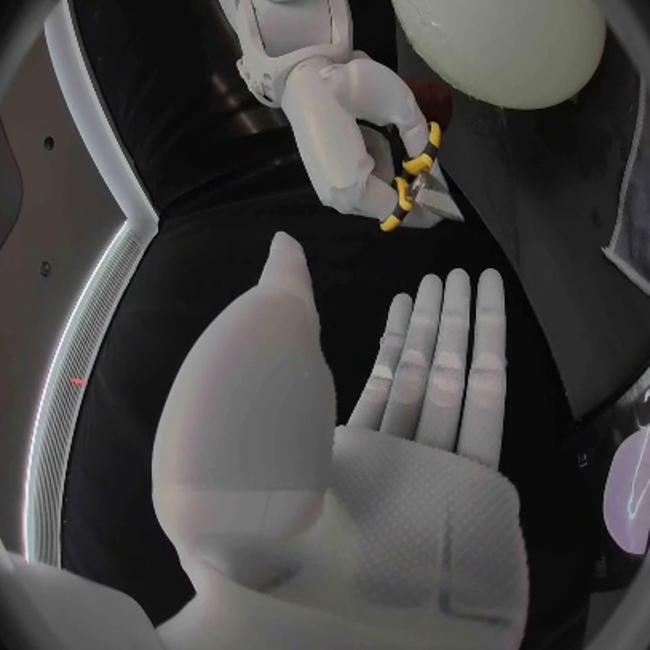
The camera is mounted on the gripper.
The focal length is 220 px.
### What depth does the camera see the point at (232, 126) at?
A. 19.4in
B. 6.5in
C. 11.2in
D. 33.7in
D

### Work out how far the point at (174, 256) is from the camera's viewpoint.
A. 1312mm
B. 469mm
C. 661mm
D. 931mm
D

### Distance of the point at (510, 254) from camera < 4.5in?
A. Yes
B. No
B

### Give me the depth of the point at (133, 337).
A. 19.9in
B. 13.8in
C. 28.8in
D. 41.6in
C

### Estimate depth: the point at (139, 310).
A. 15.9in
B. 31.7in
B

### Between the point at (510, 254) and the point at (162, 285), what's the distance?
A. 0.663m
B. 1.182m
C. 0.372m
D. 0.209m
B

